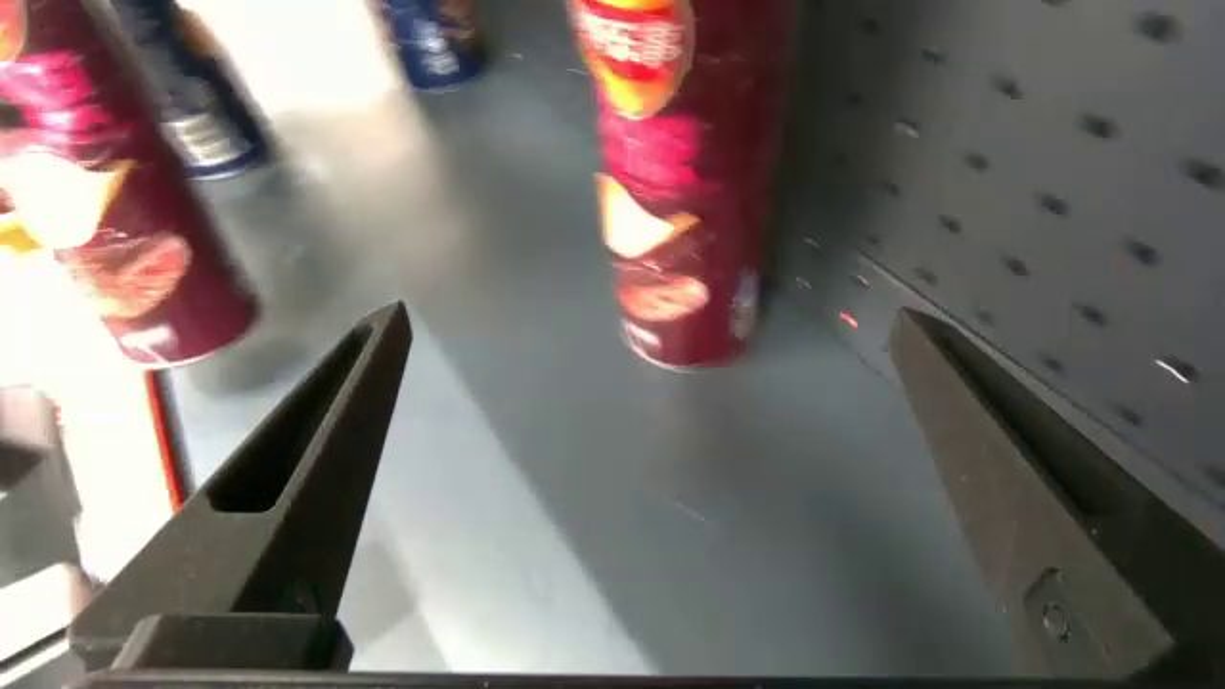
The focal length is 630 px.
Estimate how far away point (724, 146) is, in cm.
19.9
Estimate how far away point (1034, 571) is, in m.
0.08
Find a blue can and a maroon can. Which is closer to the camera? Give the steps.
Blue can: pixel (435, 31), depth: about 44.6 cm
Maroon can: pixel (90, 169), depth: about 22.8 cm
Comparison: 22.8 < 44.6
Closer to the camera: maroon can
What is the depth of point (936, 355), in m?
0.10
